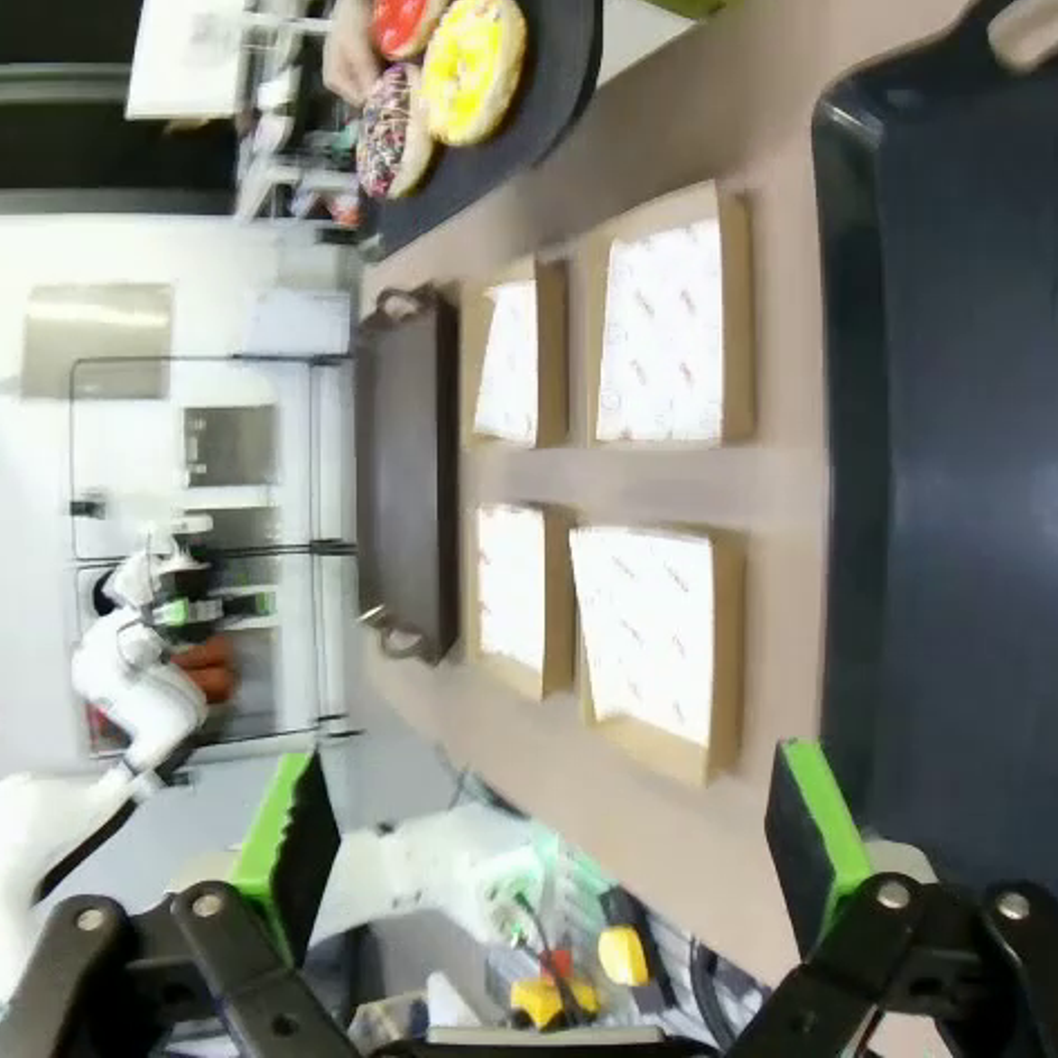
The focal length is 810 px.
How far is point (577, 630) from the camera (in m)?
0.609
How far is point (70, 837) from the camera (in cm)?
86.9
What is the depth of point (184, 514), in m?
4.098
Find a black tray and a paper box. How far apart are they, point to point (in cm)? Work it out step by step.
Black tray: at (1034, 234), depth ≈ 27.0 cm
Paper box: at (655, 588), depth ≈ 50.4 cm
Difference across the image ≈ 19.9 cm
Depth difference = 50.4 - 27.0 = 23.4 cm
Straight-line distance = √(difference across the image² + depth difference²) = √(19.9² + 23.4²) = 30.7 cm
